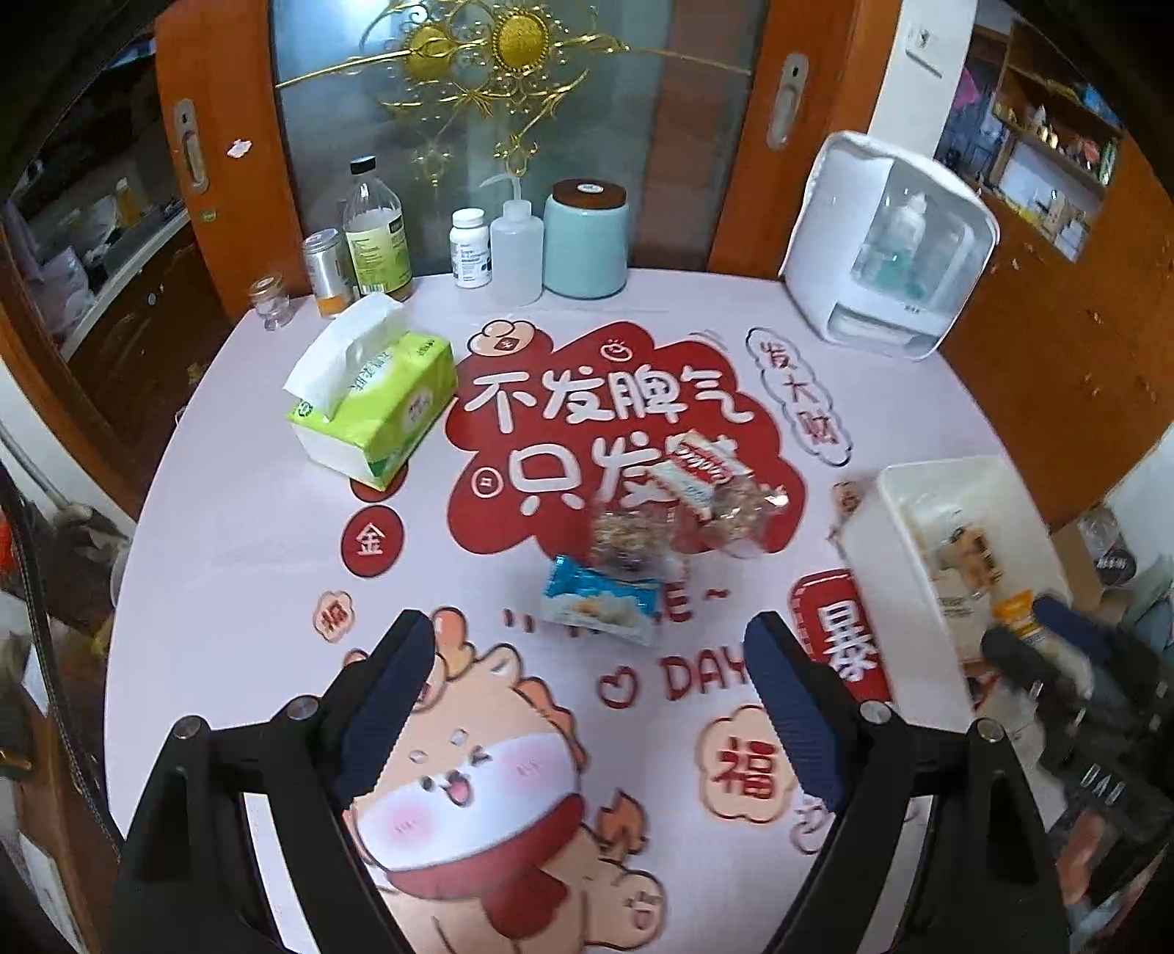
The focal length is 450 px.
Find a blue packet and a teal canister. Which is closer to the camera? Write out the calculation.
Blue packet: pixel (600, 600), depth ~ 29.9 cm
Teal canister: pixel (585, 238), depth ~ 45.0 cm
Compare the depths: 29.9 < 45.0
Answer: blue packet
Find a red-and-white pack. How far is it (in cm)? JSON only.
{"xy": [698, 470], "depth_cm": 37.0}
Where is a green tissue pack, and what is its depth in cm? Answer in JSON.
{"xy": [375, 400], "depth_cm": 31.8}
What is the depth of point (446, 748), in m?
0.253
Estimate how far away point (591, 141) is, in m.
0.449
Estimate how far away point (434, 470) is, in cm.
36.9
